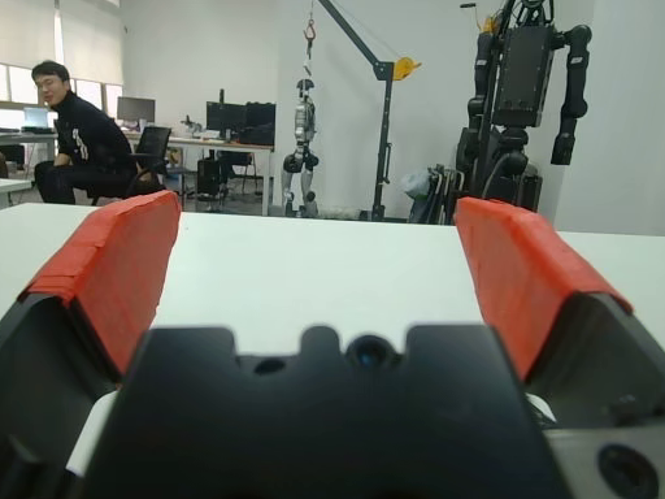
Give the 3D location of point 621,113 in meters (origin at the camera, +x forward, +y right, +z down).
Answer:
(2.472, 1.807, -0.850)

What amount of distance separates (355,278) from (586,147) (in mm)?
2767

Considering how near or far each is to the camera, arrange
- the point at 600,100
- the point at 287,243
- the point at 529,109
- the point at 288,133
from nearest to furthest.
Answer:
1. the point at 287,243
2. the point at 529,109
3. the point at 600,100
4. the point at 288,133

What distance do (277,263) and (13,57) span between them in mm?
4209

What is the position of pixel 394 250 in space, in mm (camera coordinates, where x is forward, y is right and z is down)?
(553, 87, 1)

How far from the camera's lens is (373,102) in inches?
116.30

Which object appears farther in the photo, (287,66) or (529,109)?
(287,66)

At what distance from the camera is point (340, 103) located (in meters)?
2.98

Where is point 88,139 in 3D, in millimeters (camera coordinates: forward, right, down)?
(2316, -1483, -668)

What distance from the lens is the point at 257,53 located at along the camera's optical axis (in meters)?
3.85

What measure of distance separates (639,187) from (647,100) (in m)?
0.54

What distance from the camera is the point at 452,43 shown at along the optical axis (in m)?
2.81

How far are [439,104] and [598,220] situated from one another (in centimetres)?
134.4

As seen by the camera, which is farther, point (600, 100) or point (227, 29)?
point (227, 29)

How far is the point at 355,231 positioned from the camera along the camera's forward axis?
2.092 feet

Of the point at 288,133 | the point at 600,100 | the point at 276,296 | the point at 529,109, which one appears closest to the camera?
the point at 276,296

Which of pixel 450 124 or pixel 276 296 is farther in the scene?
pixel 450 124

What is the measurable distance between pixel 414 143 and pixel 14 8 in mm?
3584

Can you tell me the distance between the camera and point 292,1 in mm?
2849

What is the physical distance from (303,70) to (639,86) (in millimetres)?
2203

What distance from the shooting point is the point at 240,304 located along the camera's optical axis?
34.5cm

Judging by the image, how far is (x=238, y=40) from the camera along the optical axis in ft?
12.56

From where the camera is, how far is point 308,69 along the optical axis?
294.0 centimetres
